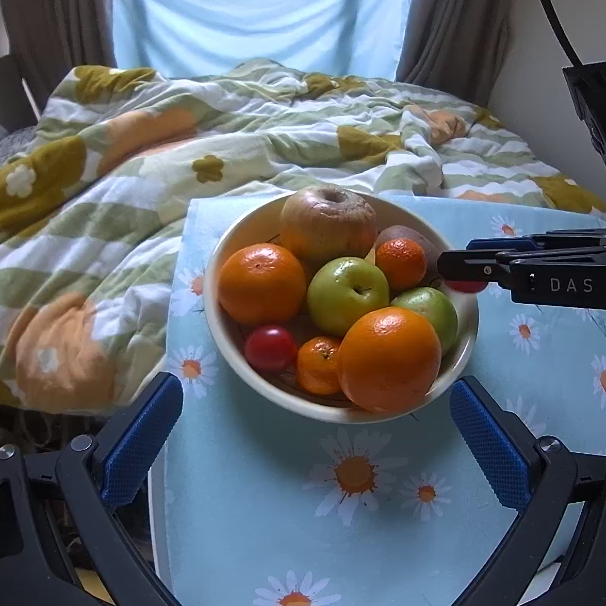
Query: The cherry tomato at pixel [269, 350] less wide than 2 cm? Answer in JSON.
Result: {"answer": false}
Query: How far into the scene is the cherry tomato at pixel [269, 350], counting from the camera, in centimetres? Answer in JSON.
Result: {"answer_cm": 18.0}
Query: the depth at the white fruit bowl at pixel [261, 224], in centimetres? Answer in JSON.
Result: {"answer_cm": 25.5}
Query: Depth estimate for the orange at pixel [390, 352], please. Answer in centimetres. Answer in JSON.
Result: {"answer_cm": 14.4}
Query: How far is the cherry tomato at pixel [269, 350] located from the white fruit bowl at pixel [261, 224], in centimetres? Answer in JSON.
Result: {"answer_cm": 11.6}
